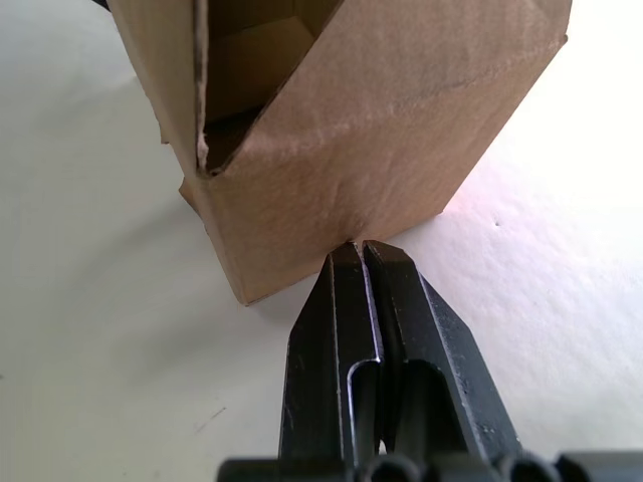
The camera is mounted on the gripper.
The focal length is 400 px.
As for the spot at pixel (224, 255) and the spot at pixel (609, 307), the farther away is the spot at pixel (609, 307).
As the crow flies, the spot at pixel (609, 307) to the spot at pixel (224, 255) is 106 millimetres.
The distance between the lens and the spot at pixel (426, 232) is 116 millimetres.
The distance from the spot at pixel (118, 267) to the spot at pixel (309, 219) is 59 millimetres.
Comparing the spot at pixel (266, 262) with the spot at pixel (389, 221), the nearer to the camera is the spot at pixel (266, 262).
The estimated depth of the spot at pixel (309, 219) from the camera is 76 millimetres.
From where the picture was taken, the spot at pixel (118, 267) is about 103 millimetres away.
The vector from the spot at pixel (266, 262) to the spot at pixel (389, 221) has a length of 38 millimetres.
